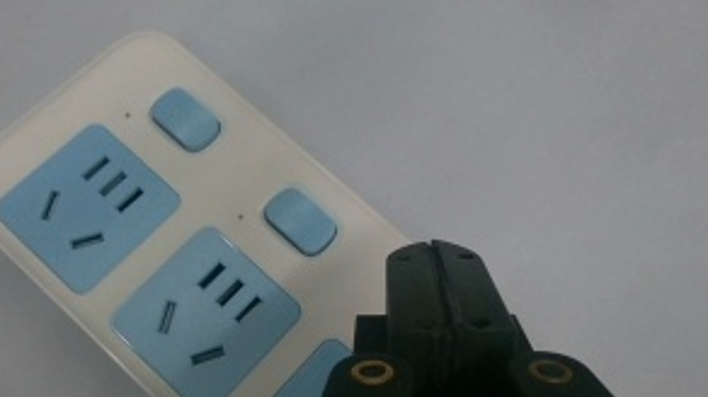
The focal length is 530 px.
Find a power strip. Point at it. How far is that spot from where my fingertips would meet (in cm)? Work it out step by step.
Where the fingertips would meet: pixel (425, 287), depth ≈ 11.4 cm
Power strip: pixel (175, 221), depth ≈ 13.3 cm
Ahead = object depth − fingertip depth = 13.3 − 11.4 = 1.9 cm
Right of the fingertips ≈ -6.2 cm
Down from the fingertips ≈ -1.5 cm
Total distance = √(ahead² + right² + down²) = √(1.9² + (-6.2)² + (-1.5)²) = 6.7 cm
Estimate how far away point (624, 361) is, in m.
0.164
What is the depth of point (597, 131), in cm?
18.3
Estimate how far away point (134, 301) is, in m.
0.128
